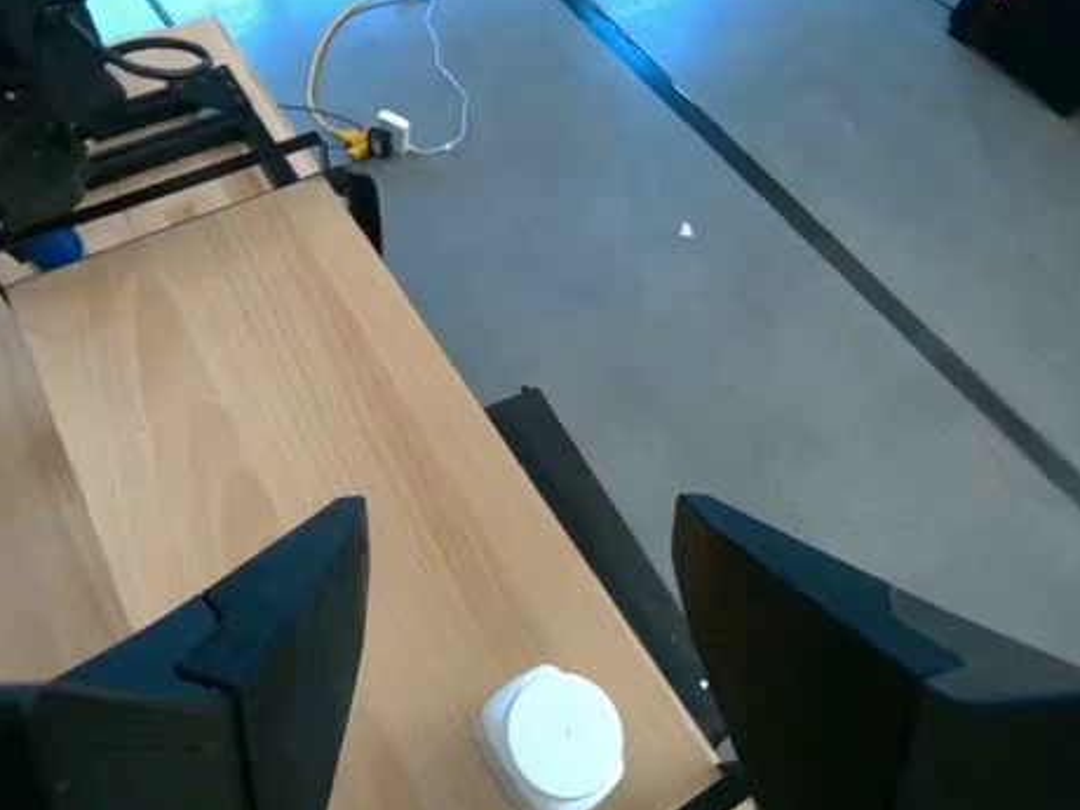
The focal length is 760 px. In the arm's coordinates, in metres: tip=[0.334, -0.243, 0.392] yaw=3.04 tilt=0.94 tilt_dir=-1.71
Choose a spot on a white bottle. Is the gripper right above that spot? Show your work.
White bottle: at (552, 736)
Going straight down, the gripper lands at: (455, 761)
Offset right in the picture ≈ 0.027 m
Offset up in the picture ≈ -0.003 m
Picture right, in the arm's axes = (cos(yaw), sin(yaw)) = (cos(3.04), sin(3.04)) = (-0.995, 0.101)
Picture up, in the arm's axes = (-sin(yaw), cos(yaw)) = (-0.101, -0.995)
Move = offset right · picture right + offset up · picture up = 0.027 · (-0.995, 0.101) + (-0.003) · (-0.101, -0.995) = (-0.027, 0.006) m
Goal = tip + move = (0.334, -0.243) + (-0.027, 0.006) = (0.307, -0.237) m
Distance to move = √((-0.027)² + 0.006²) = 0.028 m
Lined up (within 0.02 m)? 0.028 ≥ 0.02, so no
